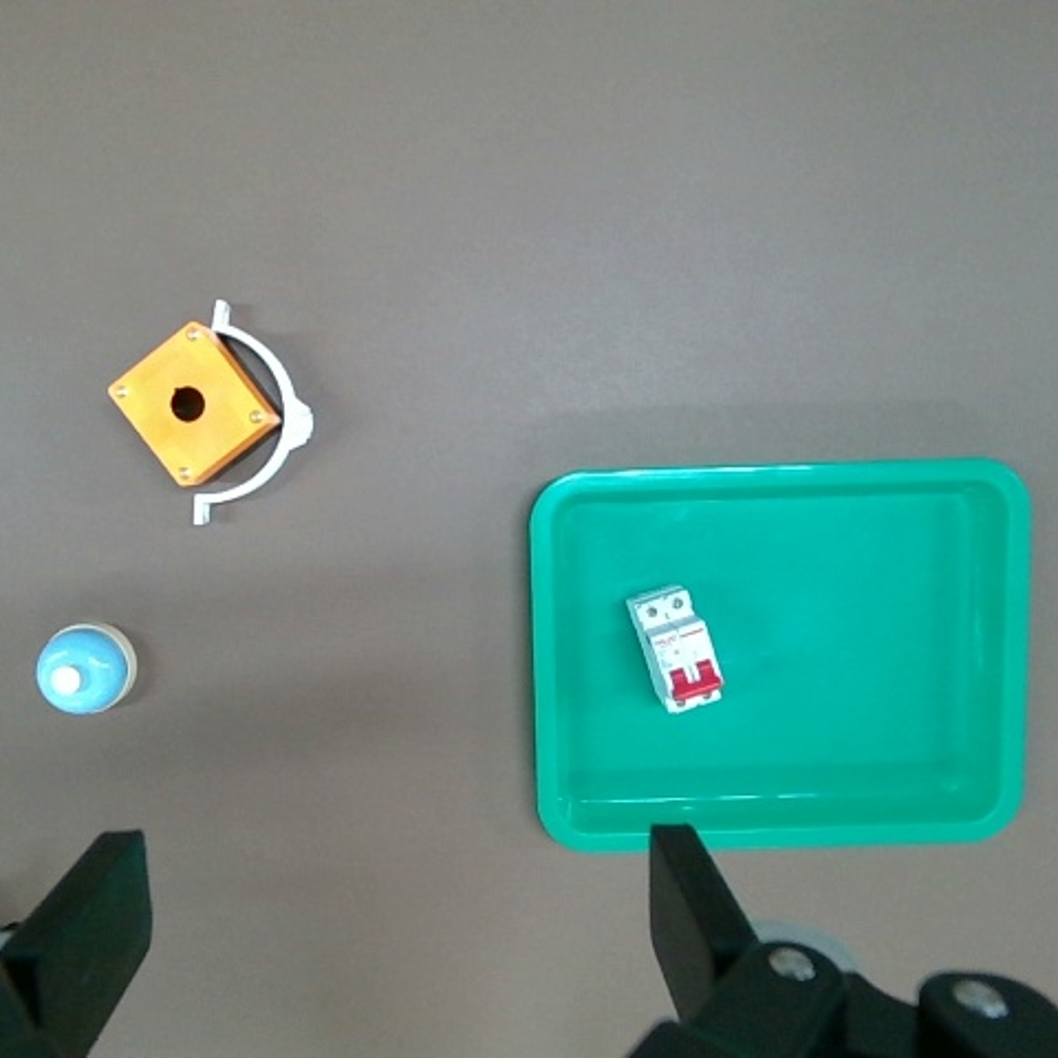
From the image, the width of the green tray is estimated at 0.328 m.
